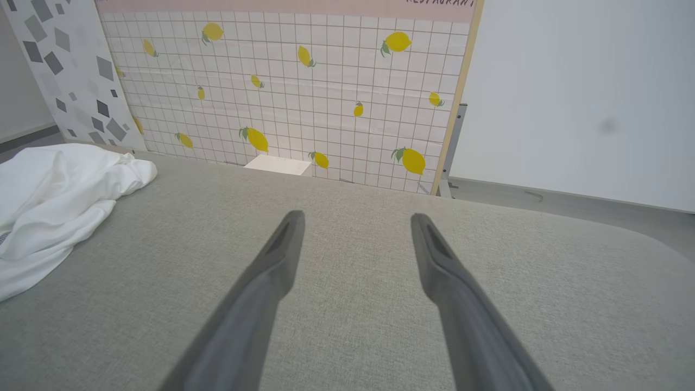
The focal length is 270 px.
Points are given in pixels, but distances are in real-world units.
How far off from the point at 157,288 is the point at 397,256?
0.252 m

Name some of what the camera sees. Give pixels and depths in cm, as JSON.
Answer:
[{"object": "garment", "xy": [55, 201], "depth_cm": 30.2}]

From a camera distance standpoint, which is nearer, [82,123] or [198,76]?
[198,76]

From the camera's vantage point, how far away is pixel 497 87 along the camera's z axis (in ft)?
3.047

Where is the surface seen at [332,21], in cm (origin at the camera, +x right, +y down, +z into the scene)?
(-4.3, -50.5, 78.6)

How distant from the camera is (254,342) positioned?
0.213 ft

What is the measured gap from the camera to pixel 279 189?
17.17 inches

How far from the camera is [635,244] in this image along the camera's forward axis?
0.369m

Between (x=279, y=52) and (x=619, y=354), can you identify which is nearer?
(x=619, y=354)

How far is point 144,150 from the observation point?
48.78 inches

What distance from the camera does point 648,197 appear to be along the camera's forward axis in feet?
3.221

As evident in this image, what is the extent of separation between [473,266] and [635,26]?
1024mm

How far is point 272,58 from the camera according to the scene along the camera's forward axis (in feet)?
2.886

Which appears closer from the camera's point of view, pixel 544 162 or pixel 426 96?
pixel 426 96

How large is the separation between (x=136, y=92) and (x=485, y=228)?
1.345 metres

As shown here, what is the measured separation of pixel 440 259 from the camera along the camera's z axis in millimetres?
86

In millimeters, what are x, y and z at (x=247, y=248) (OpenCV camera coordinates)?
(-116, 65, 314)

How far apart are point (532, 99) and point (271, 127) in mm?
933
